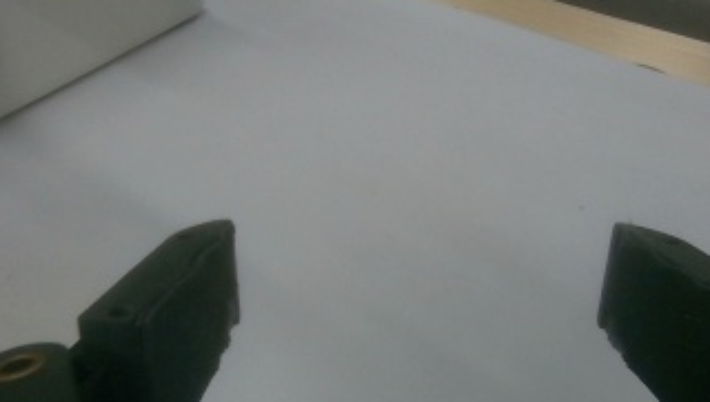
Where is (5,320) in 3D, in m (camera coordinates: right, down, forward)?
(-0.166, 0.057, 0.233)

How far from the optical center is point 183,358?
7.4 cm

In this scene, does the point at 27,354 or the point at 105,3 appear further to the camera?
the point at 105,3

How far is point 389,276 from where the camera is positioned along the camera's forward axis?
23.4 cm

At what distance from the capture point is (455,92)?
326 millimetres

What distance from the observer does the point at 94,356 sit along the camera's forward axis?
0.066 m

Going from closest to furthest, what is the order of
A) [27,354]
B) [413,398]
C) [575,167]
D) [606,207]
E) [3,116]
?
[27,354] < [413,398] < [606,207] < [575,167] < [3,116]

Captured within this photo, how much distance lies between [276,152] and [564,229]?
17.1 cm

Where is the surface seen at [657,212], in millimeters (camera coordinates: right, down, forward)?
(159, 6, 246)

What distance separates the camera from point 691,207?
0.809 feet

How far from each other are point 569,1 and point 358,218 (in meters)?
1.870

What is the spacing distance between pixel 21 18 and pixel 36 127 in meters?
0.068

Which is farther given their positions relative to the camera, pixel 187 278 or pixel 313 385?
pixel 313 385

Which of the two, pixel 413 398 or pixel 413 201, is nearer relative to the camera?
pixel 413 398

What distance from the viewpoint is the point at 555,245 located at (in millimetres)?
238

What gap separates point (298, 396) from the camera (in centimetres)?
19.9

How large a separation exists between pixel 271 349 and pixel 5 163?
0.222 meters

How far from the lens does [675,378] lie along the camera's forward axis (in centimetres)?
7.5

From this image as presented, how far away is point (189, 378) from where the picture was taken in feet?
0.250

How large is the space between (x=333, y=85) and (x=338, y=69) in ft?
0.061

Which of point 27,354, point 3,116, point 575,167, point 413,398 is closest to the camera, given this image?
point 27,354

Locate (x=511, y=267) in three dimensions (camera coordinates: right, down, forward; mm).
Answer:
(76, 32, 232)

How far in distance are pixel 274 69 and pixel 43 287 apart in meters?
0.203
